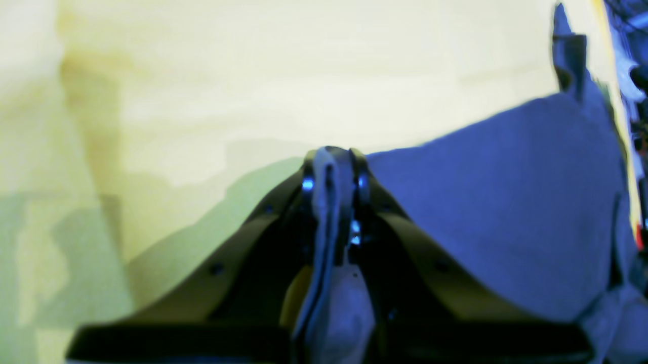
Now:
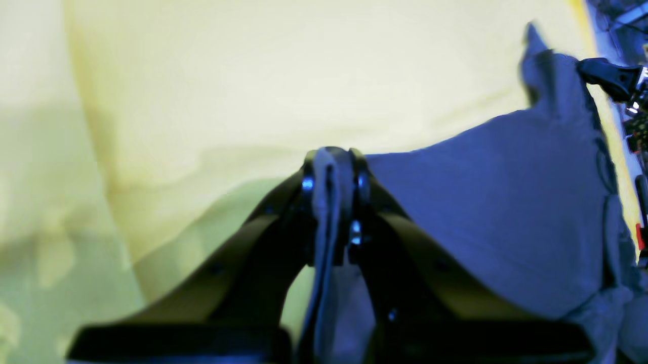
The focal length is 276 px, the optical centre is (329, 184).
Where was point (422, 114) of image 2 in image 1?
[451, 62]
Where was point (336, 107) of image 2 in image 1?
[358, 34]
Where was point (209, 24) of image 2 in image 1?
out of view
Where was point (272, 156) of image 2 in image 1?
[279, 78]
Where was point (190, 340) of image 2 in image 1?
on the gripper
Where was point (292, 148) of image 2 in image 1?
[303, 73]
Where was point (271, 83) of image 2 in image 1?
out of view
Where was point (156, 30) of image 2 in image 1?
out of view
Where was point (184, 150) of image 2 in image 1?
[167, 48]
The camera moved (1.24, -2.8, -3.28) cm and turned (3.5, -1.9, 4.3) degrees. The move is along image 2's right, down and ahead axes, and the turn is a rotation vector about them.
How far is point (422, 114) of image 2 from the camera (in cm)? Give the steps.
Same point in image 1: (451, 62)
Lens distortion: small
Corrected for the turn = (451, 62) rotated by (-3.5, 1.9, -4.3) degrees = (450, 71)
Parallax in y = 71 − 114 = -43 px
Pixels from centre = 71 − 184 = -113 px
Depth = (focal length × move down − pixels from centre × move ahead) ÷ parallax = (276 × (-2.8) − (-113) × (-3.28)) ÷ (-43) = (-772.8 − 370.64) ÷ (-43) = -1143.44 ÷ (-43) = 26.6 cm
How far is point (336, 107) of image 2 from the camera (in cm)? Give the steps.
Same point in image 1: (358, 34)
Lens distortion: small
Corrected for the turn = (358, 34) rotated by (-3.5, 1.9, -4.3) degrees = (356, 53)
Parallax in y = 53 − 107 = -54 px
Pixels from centre = 53 − 184 = -131 px
Depth = (focal length × move down − pixels from centre × move ahead) ÷ parallax = (276 × (-2.8) − (-131) × (-3.28)) ÷ (-54) = (-772.8 − 429.68) ÷ (-54) = -1202.48 ÷ (-54) = 22.3 cm
